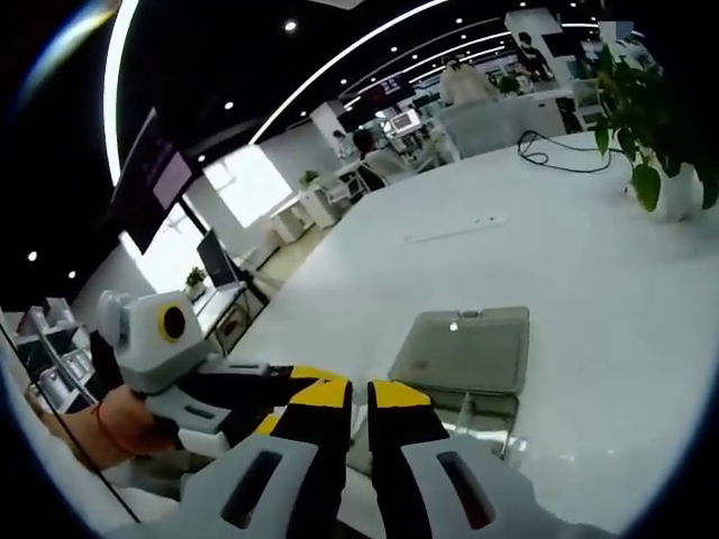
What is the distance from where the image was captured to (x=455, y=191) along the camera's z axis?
2.230 ft

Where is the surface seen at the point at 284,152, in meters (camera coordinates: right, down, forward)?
(-1.957, -3.179, 5.356)

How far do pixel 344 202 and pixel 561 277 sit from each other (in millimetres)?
3851

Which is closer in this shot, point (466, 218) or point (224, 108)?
point (466, 218)

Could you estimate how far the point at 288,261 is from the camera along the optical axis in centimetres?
404.8

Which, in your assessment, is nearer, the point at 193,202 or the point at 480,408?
the point at 480,408

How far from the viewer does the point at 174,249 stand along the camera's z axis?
359.0 centimetres

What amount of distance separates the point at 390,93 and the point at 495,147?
6.222ft

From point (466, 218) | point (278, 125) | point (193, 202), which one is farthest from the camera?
point (278, 125)

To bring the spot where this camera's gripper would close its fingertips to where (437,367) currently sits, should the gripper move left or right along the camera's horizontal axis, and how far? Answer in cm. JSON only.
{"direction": "right", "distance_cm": 8.8}

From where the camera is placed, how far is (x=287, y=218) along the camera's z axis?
4.664 metres

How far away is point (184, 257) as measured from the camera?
3718 millimetres

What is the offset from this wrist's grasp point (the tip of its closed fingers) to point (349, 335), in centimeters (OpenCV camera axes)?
(-2.4, 5.3, 31.7)

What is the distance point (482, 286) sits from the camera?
34.7 cm

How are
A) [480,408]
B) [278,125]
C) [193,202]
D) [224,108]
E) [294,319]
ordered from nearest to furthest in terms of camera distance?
[480,408], [294,319], [224,108], [193,202], [278,125]

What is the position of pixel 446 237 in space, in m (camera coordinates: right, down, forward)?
(0.197, -0.086, 0.516)

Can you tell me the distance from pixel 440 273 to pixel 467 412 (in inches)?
10.68

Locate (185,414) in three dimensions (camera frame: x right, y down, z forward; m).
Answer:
(-0.102, 0.082, 0.092)

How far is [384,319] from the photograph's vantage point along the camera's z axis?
1.388 feet

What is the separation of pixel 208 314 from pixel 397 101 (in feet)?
8.797

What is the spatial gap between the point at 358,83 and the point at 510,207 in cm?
631.9

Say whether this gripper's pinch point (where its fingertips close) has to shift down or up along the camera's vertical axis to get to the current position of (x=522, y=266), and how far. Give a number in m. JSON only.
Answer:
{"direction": "up", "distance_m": 0.075}

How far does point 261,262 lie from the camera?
4.864 m

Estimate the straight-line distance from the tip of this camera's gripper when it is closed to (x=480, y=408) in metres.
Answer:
0.168

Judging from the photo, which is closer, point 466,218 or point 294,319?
point 466,218

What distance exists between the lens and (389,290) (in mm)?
484

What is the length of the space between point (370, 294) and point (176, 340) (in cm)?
41.3
